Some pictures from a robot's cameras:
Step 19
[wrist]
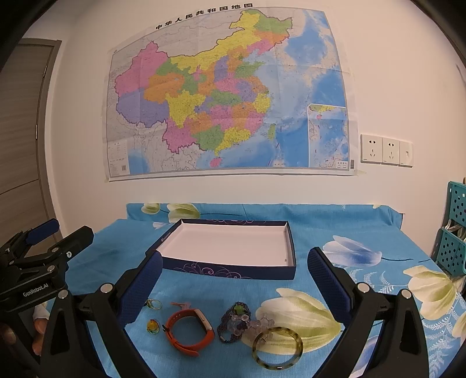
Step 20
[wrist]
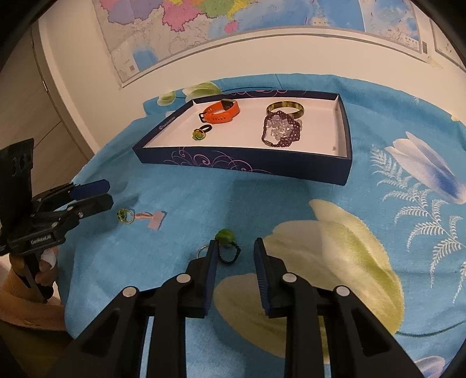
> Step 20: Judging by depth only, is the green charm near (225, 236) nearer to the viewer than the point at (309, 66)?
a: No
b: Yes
b
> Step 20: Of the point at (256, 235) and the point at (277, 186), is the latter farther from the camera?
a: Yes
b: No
a
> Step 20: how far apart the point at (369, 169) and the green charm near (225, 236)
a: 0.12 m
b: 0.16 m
b
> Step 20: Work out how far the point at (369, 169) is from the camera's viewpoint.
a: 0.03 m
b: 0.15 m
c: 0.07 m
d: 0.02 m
b
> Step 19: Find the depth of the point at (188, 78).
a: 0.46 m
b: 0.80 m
a
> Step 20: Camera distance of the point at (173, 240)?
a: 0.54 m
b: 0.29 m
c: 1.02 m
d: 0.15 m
d
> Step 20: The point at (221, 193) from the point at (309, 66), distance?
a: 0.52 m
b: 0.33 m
b
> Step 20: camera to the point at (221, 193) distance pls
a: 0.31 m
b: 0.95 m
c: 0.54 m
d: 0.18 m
d
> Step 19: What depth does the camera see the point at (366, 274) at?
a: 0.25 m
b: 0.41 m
a
